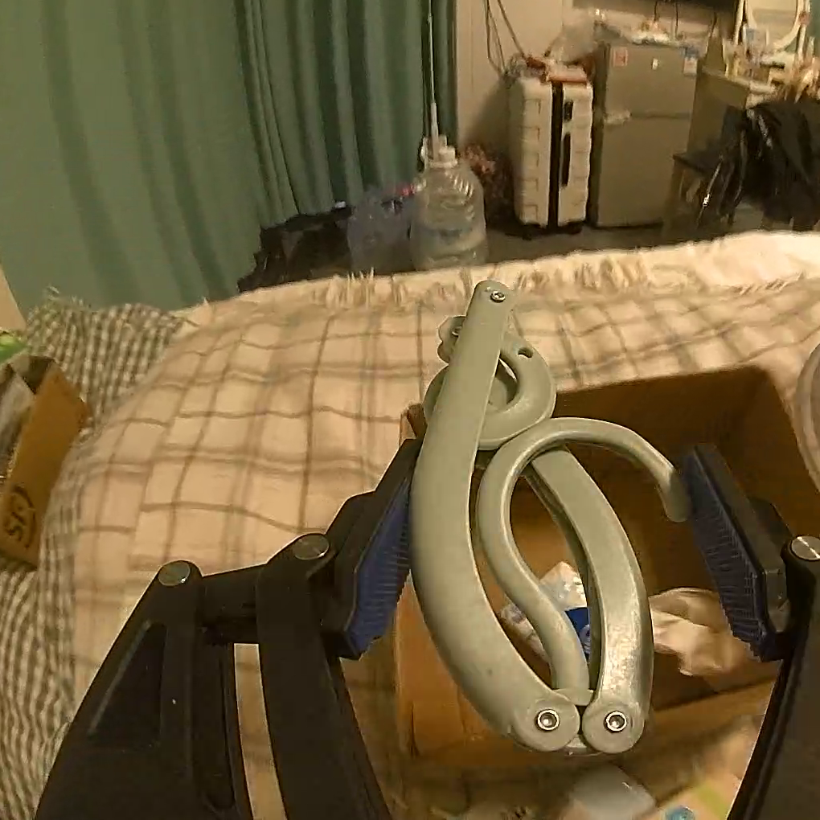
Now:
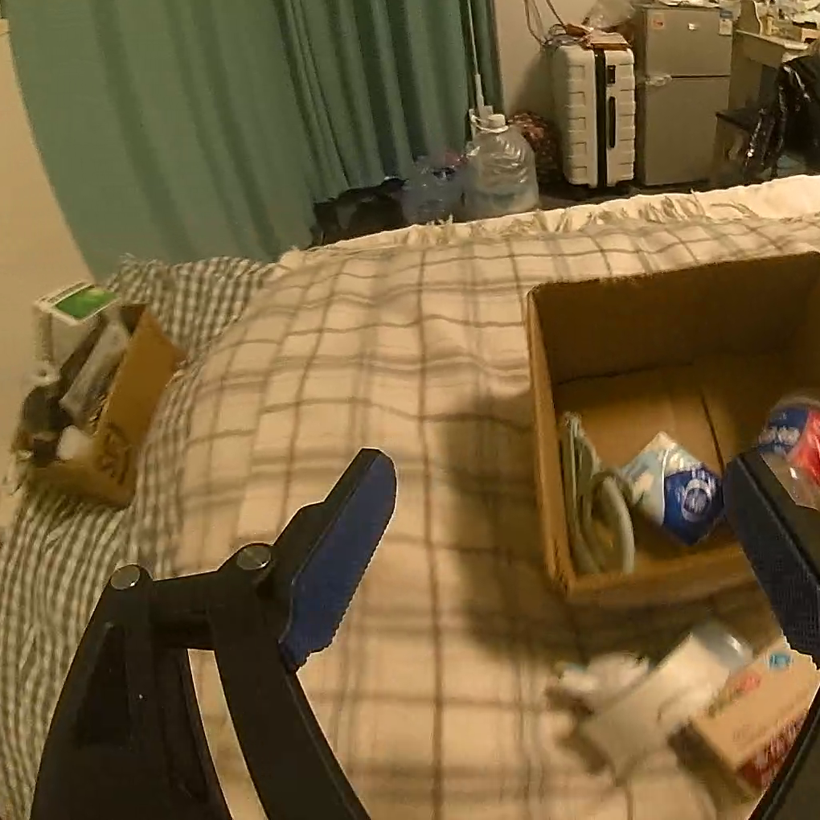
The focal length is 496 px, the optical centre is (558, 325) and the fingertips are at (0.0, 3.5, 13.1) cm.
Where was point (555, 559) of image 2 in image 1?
[411, 735]
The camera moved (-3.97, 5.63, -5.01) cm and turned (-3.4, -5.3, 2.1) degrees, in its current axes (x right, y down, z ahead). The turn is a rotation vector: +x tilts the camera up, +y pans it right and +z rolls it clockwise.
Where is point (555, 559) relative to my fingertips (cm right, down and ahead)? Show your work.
Match in image 1: (411, 735)
Lens distortion: too large to triangulate
Depth ≈ 21.0 cm
Right of the camera ≈ -0.1 cm
Down from the camera ≈ 10.8 cm
Offset = (right, down, depth) - fingertips = (-0.1, 10.8, 21.0) - (0.0, 3.5, 13.1) = (-0.1, 7.3, 7.9) cm
Would closing now pinch that exact spot? no
